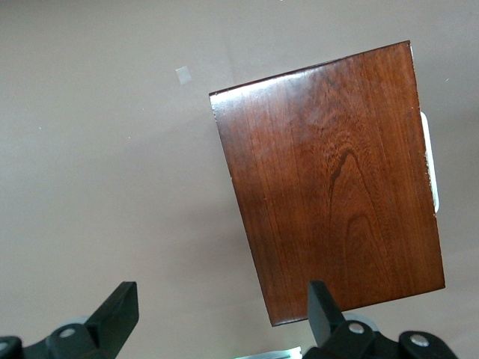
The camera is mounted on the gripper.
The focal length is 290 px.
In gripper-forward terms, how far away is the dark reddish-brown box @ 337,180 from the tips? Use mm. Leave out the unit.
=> 225
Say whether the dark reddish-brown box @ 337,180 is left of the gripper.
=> No
